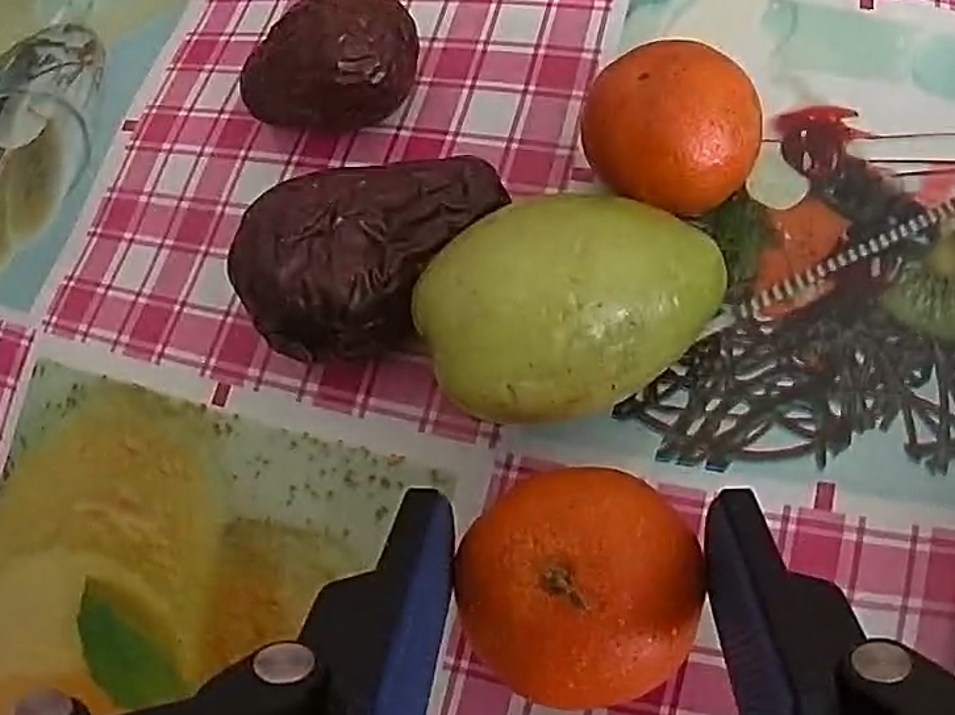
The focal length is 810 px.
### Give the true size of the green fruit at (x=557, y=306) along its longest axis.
4.8 centimeters

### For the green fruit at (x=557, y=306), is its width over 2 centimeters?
yes

